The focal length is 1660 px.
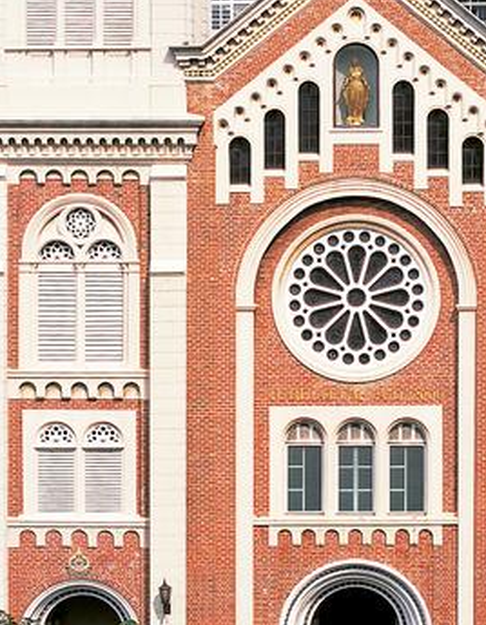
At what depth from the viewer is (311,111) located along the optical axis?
34.6 meters

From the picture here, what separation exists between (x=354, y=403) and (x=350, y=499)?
202cm

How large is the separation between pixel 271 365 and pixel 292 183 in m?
3.82

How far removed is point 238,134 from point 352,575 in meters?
9.48

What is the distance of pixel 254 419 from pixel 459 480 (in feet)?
14.6

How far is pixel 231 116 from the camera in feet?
114

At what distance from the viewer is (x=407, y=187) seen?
34323 mm

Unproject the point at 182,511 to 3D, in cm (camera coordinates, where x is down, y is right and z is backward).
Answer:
(407, -123, -3449)

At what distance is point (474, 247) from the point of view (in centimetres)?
3433

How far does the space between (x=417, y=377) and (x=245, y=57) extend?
7604 mm

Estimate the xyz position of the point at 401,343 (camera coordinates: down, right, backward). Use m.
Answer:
(0.65, 3.32, -34.78)

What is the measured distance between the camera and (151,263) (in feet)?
113

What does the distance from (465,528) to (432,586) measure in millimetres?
1401

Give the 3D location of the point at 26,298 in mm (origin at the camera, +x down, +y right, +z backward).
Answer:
(-312, -4490, -34971)

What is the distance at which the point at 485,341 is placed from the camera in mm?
34355

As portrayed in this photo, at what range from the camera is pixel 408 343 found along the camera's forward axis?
114 ft

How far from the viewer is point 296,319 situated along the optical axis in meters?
34.9

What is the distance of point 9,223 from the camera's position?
35.0 m
